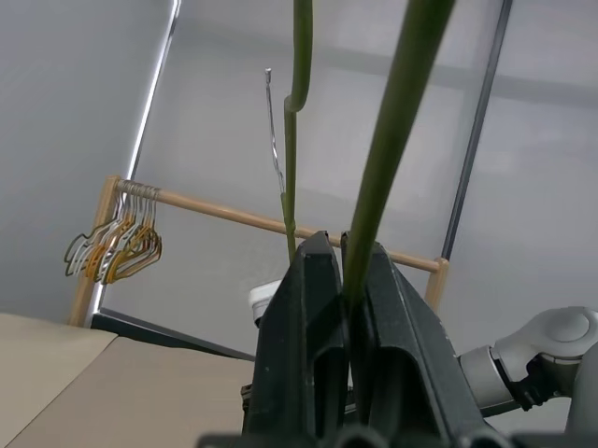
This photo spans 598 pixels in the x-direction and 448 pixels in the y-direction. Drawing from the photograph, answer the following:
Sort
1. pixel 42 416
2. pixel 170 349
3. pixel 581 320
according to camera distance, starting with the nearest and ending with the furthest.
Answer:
pixel 581 320
pixel 42 416
pixel 170 349

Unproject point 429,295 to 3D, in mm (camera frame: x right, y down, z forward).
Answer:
(295, 152, 809)

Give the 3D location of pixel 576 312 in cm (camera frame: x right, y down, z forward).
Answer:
(25.3, 7.7, 32.5)

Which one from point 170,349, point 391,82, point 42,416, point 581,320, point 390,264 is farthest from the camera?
point 170,349

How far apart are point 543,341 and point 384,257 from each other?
0.33 meters

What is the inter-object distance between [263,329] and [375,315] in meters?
0.02

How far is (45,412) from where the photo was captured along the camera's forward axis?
18.29 inches

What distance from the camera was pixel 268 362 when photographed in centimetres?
6.1

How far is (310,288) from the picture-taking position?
0.07m

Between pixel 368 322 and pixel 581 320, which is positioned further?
pixel 581 320

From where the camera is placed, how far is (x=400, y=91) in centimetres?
5.5

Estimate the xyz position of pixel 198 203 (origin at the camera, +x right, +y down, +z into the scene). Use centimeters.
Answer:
(-20.6, -4.9, 77.0)

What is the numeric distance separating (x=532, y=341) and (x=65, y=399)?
57.8cm

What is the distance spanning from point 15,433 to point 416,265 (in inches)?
28.71

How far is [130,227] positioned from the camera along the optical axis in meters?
0.75

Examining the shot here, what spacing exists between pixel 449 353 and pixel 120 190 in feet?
2.64

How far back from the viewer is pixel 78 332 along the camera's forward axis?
0.72 meters

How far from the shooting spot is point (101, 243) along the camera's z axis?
689 mm

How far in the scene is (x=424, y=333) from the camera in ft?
0.21

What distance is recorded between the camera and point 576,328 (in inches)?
12.29

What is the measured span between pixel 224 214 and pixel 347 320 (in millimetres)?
729

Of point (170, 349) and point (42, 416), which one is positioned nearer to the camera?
point (42, 416)
